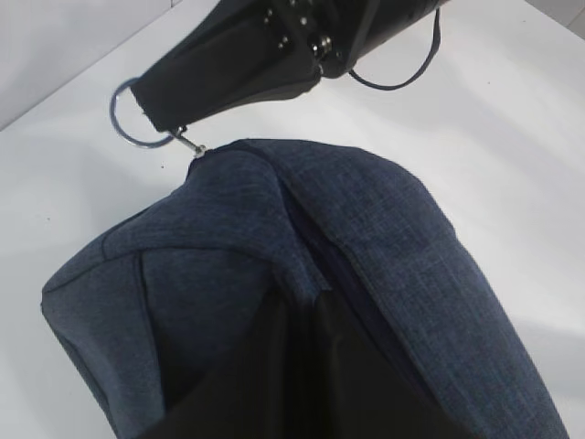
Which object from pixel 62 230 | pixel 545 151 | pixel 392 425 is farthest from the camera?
pixel 545 151

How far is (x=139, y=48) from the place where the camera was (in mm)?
456

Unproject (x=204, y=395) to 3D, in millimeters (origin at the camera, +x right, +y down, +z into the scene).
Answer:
(-14, 30, 72)

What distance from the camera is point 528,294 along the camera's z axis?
42.7 cm

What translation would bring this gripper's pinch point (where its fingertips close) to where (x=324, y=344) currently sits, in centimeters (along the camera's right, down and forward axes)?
(0.4, -0.4, -3.0)

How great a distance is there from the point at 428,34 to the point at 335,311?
0.533 metres

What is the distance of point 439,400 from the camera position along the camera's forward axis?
4.38 inches

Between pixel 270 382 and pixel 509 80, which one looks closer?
pixel 270 382

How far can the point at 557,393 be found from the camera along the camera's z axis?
39.1 cm

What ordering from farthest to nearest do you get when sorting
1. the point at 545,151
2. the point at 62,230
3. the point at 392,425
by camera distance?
the point at 545,151, the point at 62,230, the point at 392,425

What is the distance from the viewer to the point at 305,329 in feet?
0.347

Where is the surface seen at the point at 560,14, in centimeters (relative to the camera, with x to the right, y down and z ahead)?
(38.2, -27.1, 64.6)

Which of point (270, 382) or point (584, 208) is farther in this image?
point (584, 208)

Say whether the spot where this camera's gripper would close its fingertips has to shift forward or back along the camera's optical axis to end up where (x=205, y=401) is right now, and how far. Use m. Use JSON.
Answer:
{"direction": "back", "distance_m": 0.050}

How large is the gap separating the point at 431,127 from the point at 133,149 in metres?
0.308

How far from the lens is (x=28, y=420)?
30.2 centimetres

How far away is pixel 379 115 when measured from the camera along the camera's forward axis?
1.578 ft

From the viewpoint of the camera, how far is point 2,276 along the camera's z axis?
0.337 metres

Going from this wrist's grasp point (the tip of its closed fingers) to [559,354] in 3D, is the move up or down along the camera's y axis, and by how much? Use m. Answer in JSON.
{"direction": "down", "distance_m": 0.103}

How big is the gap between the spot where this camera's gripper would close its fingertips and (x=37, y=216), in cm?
31.8

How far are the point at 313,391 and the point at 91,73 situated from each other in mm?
419

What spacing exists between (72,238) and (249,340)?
1.038 ft

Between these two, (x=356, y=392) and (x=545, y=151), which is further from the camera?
(x=545, y=151)

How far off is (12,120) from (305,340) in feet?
1.272

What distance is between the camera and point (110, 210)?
37.5 centimetres

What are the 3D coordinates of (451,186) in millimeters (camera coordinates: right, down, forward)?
(162, -19, 462)

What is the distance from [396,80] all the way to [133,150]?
0.294 m
